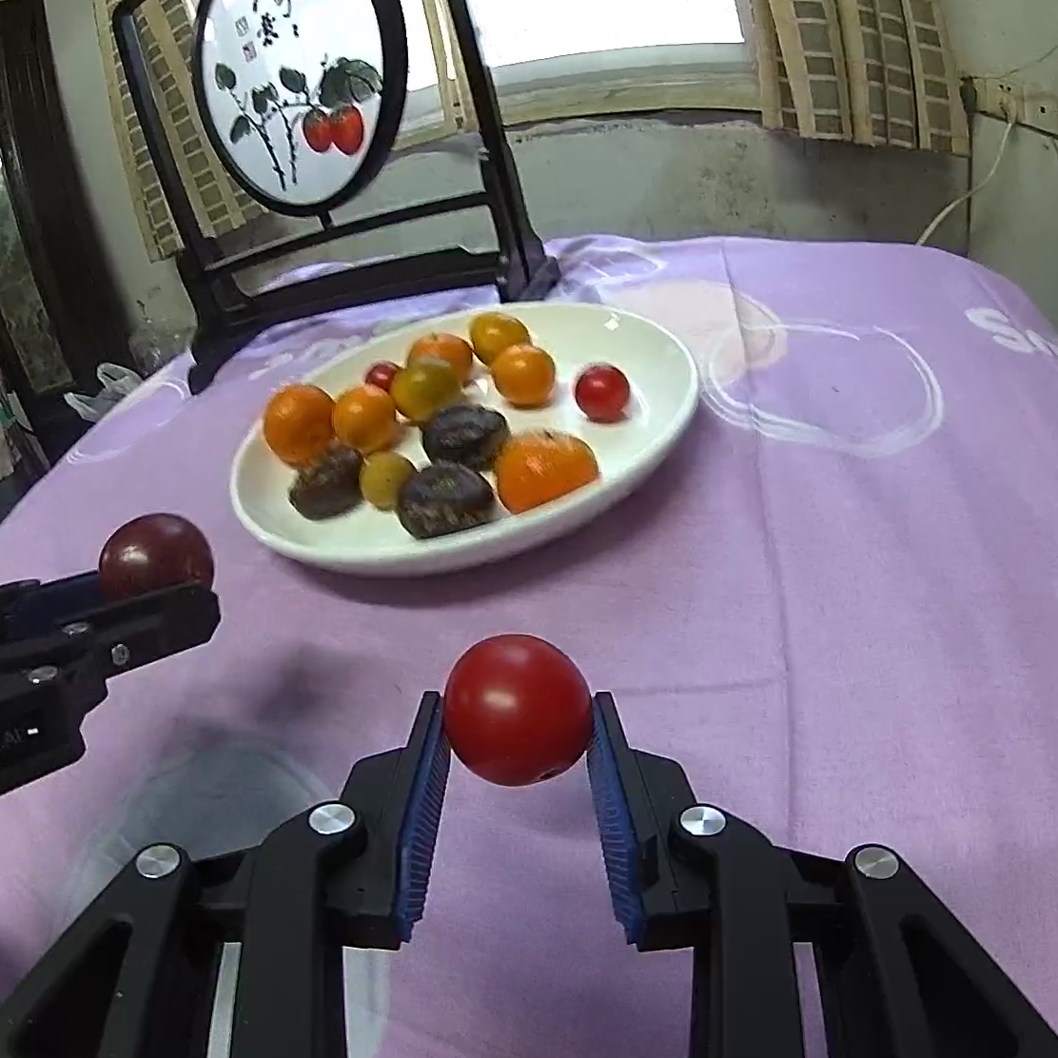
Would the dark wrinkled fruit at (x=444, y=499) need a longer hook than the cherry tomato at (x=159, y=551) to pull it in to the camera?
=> yes
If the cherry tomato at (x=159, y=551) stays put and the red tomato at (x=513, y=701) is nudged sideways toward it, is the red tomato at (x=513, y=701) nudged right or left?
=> left
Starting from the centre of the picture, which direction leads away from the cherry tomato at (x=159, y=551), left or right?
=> right
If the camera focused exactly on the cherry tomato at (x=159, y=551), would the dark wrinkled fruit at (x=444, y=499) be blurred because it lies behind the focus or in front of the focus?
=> behind the focus
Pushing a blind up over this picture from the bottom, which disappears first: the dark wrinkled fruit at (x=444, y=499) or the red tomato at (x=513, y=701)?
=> the red tomato
